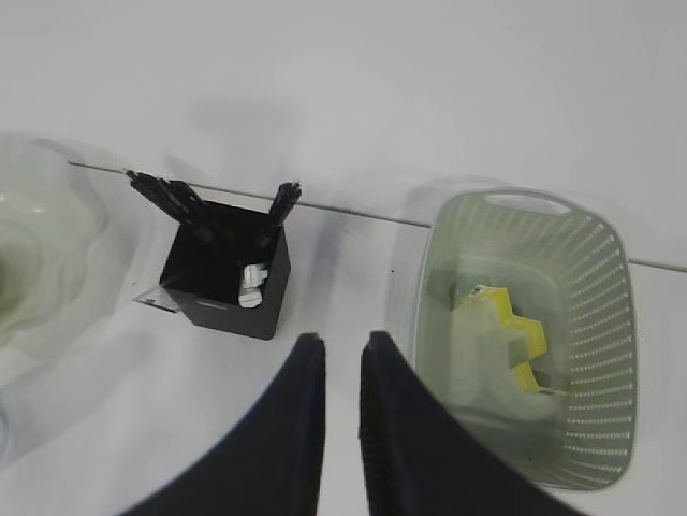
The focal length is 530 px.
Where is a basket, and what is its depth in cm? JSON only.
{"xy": [601, 356], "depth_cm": 41.5}
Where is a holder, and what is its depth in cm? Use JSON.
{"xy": [220, 284], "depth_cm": 39.0}
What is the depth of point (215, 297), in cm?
37.7
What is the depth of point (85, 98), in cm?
56.2
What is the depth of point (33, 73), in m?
0.572
